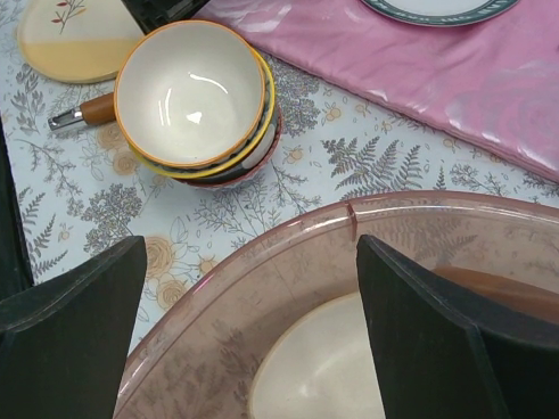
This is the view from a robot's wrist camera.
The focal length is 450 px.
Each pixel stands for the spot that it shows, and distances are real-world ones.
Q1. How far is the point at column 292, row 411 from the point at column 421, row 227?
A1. about 0.150 meters

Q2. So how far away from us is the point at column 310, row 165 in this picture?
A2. about 0.420 meters

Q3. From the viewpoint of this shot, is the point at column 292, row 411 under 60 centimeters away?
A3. yes

